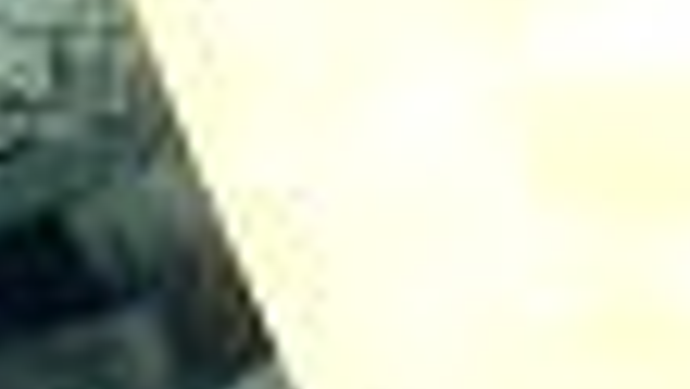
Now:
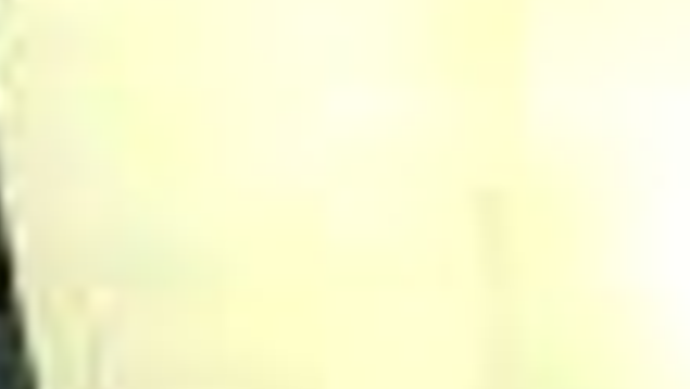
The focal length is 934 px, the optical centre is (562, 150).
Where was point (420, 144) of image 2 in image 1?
out of view
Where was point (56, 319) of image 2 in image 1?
[186, 20]
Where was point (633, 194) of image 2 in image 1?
out of view
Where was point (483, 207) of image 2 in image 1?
out of view
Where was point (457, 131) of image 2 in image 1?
out of view
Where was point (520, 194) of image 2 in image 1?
out of view
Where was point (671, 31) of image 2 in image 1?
out of view
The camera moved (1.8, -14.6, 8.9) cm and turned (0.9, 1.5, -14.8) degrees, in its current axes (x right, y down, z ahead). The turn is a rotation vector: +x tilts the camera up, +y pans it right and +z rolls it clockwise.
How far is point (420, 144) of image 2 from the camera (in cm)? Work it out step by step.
Match in image 1: out of view, so can't triangulate
Depth ~ 19.2 cm
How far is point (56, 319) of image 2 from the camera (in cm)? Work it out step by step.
Match in image 1: (186, 20)
Lens distortion: too large to triangulate
Depth ~ 28.7 cm
